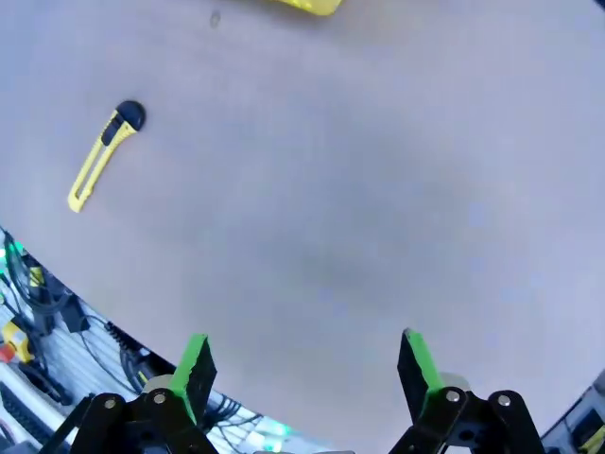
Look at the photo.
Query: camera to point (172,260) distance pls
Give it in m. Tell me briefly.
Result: Point (172,260) appears at a camera distance of 0.328 m.
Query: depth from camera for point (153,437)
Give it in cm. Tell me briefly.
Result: Point (153,437) lies at roughly 8.3 cm from the camera.
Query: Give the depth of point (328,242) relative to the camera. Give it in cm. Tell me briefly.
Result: The distance from the camera to point (328,242) is 29.9 cm.
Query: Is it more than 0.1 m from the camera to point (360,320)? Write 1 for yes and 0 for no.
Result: 1
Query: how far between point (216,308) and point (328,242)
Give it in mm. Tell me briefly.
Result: From point (216,308) to point (328,242) it is 134 mm.
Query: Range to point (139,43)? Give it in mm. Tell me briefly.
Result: Point (139,43) appears at a camera distance of 274 mm.
